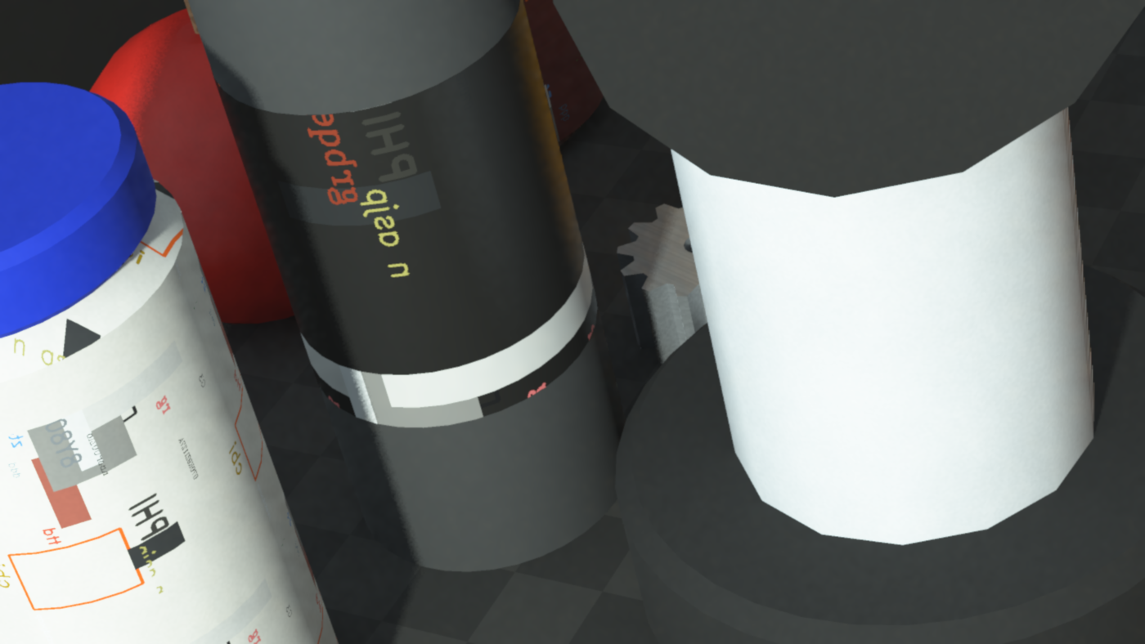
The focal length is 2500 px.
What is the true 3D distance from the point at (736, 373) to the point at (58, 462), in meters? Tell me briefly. ~0.120m
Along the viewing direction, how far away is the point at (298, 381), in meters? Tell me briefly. Estimated at 0.580m.
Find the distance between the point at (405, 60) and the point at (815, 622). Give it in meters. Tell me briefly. Close to 0.123m.
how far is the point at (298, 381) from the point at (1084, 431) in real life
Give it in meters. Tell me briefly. approx 0.200m
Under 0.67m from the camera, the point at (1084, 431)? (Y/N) Y
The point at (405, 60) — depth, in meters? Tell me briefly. I'd estimate 0.443m.
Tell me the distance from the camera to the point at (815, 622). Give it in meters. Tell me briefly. Depth: 0.438m.
